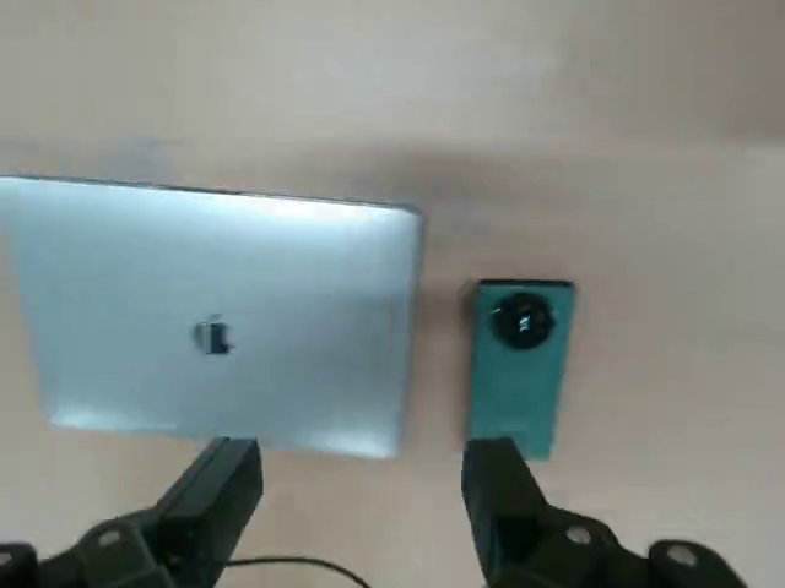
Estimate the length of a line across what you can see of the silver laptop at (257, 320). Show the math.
True span ≈ 30.5 cm
Endpoints: (21, 301), (411, 333)
Span in pixels = sqrt((411 - 21)^2 + (333 - 301)^2) = 391 px
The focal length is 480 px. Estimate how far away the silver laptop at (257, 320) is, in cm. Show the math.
Distance from the camera = focal length * true span / span in pixels = 480 * 30.5 / 391 = 37.4 cm
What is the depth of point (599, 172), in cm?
32.2
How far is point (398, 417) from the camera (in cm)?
39.4
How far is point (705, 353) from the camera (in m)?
0.368
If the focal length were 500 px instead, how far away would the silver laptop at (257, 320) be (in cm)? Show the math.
Distance from the camera = focal length * true span / span in pixels = 500 * 30.5 / 391 = 39.0 cm
